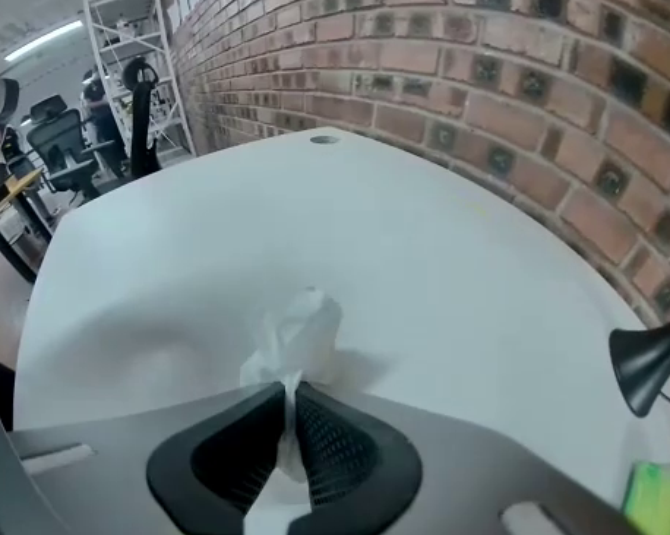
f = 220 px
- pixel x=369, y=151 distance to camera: 37.6 centimeters.
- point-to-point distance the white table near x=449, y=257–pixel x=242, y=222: 20.0 centimeters.
